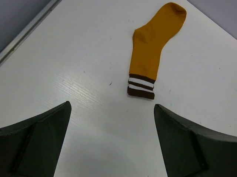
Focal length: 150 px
Operator: how far sideways is the mustard-orange sock located at (153, 48) from the tool tip
Robot: Right by 4.0 inches
Operator: How far ahead of the fingertips is the mustard-orange sock located at (153, 48), measured along the gripper's pointing direction?
Robot: About 10.3 inches
